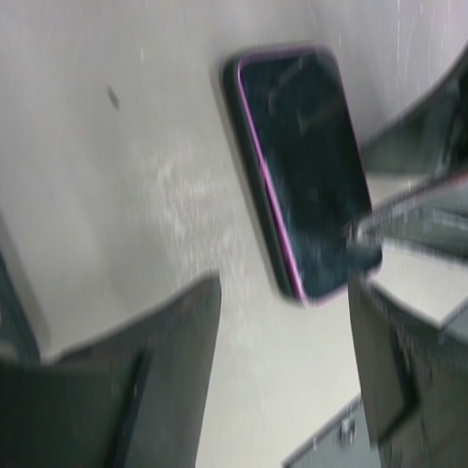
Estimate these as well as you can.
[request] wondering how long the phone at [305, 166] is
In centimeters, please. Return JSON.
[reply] {"estimate_cm": 15}
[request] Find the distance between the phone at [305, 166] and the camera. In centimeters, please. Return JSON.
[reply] {"estimate_cm": 23}
